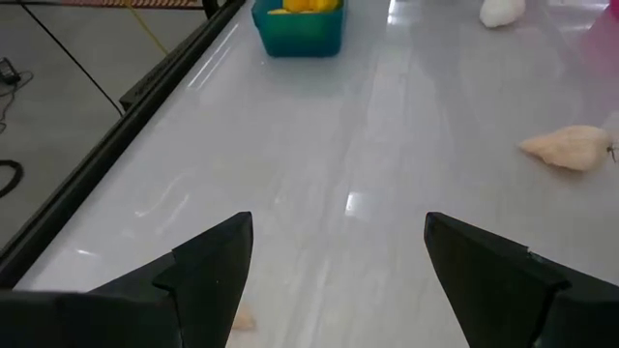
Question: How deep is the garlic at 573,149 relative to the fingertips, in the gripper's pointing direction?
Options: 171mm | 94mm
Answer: 171mm

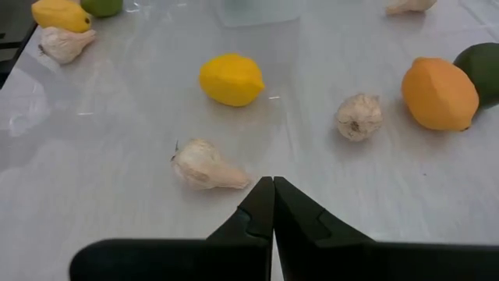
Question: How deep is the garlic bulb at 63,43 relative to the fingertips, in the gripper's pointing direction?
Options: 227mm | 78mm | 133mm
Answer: 227mm

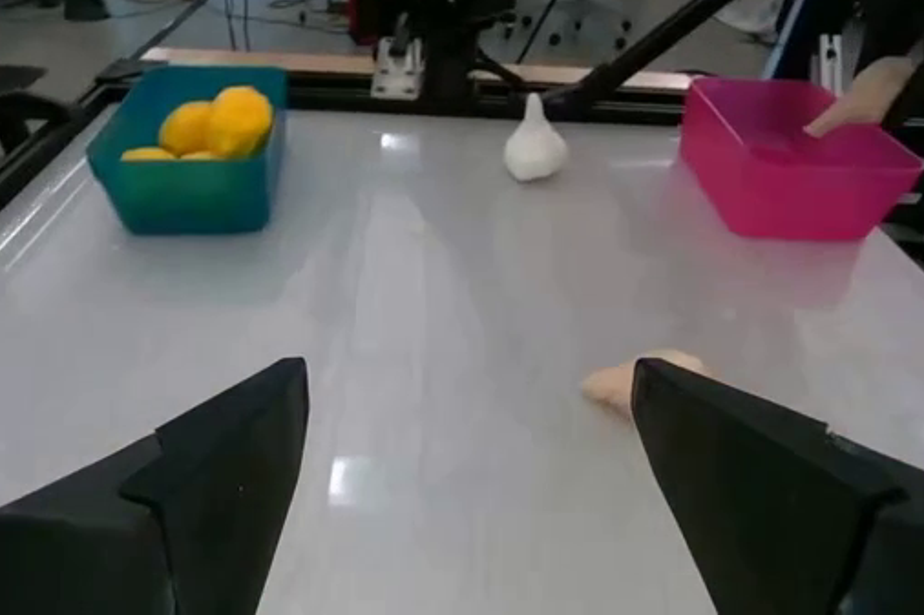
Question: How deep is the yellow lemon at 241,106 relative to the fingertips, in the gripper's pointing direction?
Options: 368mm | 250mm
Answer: 368mm

